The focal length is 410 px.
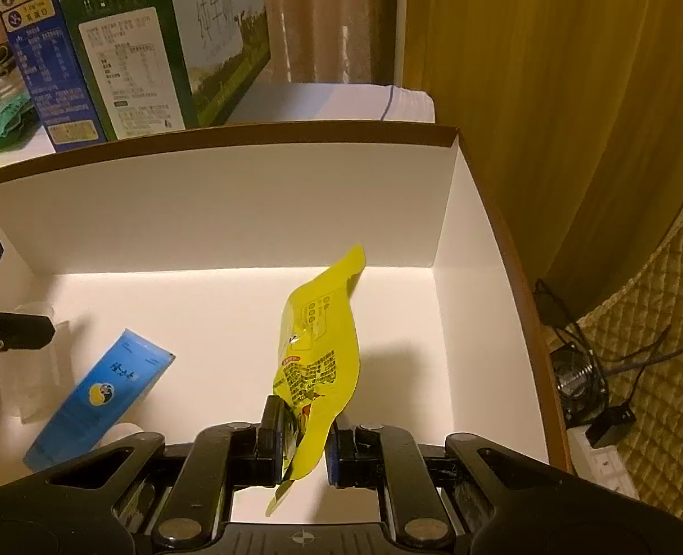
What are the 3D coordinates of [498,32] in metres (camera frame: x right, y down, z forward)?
(0.189, -0.287, 0.410)

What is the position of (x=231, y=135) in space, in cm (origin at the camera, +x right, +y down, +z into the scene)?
(-5.8, -7.8, 21.5)

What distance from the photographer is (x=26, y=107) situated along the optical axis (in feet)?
1.515

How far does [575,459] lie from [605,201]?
38.1cm

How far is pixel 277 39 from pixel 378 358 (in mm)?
1246

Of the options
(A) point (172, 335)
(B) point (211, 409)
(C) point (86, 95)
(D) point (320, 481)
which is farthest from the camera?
(C) point (86, 95)

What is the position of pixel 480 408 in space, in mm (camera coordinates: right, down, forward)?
(65, 59, 182)

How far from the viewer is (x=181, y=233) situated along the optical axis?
0.875 ft

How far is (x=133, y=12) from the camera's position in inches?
11.16

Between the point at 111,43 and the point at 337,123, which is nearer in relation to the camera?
the point at 337,123

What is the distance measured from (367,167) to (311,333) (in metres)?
0.124

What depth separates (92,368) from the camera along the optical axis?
0.767 feet

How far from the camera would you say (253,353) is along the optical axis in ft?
0.833

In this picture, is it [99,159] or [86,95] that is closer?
[99,159]

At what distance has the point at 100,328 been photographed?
0.264m

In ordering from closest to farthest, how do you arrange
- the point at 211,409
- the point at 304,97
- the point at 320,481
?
the point at 320,481 → the point at 211,409 → the point at 304,97

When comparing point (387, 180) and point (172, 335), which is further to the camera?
point (172, 335)

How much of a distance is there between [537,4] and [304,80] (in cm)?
102.9

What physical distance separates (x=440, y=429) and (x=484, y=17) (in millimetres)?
437

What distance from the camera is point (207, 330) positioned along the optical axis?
264 mm

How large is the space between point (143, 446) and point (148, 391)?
17.9cm

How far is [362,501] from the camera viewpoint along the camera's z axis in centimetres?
19.8

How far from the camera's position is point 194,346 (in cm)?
25.7
